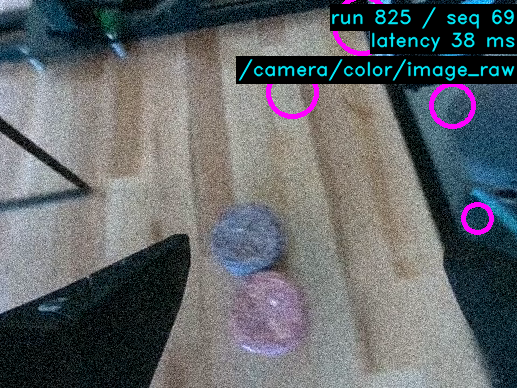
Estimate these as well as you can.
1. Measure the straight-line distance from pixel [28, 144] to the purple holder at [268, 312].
23.7 centimeters.
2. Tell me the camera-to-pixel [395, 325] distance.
28.6 centimeters.
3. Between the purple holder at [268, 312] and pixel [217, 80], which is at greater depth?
Pixel [217, 80].
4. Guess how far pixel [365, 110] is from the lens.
38.1 centimeters.
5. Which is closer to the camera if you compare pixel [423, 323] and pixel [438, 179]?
Pixel [423, 323].
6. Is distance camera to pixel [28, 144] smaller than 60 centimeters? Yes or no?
Yes.
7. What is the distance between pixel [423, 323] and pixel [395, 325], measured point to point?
2.4 centimeters.
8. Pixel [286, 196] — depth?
35.0 centimeters.
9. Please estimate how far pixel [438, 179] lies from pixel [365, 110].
10.9 centimeters.
